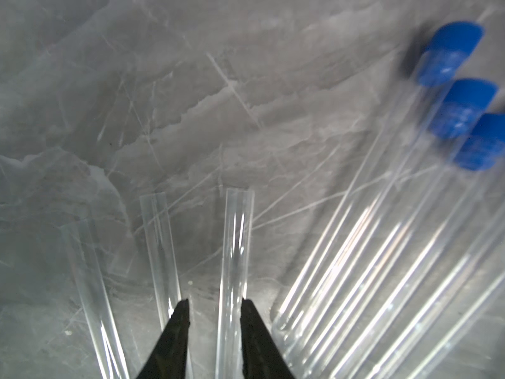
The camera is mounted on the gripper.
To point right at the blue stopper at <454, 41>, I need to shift 94 mm to the right and 99 mm up.
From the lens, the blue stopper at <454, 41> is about 85 mm away.
